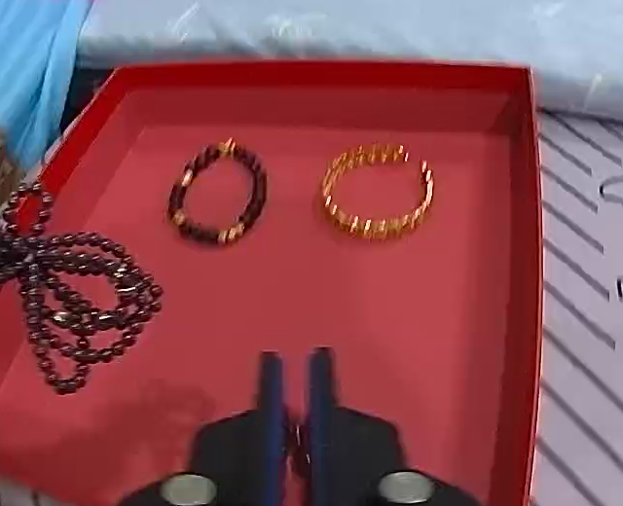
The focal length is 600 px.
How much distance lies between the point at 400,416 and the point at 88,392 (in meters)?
0.141

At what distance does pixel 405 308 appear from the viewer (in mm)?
266

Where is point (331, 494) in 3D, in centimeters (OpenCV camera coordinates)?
(0.3, 3.5, 8.3)

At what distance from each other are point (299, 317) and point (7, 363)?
15.0 cm

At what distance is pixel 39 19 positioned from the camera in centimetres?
42.2

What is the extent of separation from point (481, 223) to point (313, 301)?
0.091 m

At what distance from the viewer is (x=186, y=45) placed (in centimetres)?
37.5

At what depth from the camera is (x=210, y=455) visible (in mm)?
92

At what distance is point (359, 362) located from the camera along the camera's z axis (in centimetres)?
25.4

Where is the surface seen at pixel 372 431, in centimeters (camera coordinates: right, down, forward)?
(1.0, 3.0, 10.0)

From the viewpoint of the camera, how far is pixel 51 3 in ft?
1.414

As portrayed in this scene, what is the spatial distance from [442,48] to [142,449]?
10.22 inches

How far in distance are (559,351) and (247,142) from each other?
211mm

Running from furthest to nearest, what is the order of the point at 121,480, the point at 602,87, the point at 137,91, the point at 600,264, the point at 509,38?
the point at 137,91, the point at 509,38, the point at 602,87, the point at 600,264, the point at 121,480

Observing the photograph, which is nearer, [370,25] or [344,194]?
[344,194]

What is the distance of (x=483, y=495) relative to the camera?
0.207 meters

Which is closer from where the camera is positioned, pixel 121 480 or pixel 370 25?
pixel 121 480

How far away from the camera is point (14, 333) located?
0.279 m

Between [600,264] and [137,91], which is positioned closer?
[600,264]

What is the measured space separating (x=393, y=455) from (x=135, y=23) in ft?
1.270

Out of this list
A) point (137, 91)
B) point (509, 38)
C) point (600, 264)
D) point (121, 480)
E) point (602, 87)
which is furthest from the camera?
point (137, 91)

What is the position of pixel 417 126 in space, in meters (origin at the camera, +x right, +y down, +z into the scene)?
(0.059, -0.070, 0.331)

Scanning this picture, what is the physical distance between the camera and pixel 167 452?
23.8 cm
